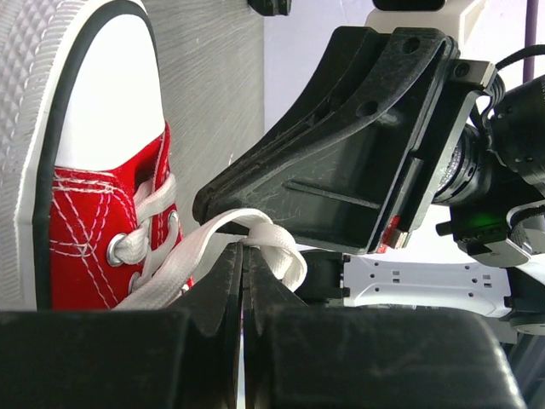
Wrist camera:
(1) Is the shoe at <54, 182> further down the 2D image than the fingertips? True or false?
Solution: false
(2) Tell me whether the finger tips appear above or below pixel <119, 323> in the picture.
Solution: above
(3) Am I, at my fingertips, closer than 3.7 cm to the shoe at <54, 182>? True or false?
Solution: false
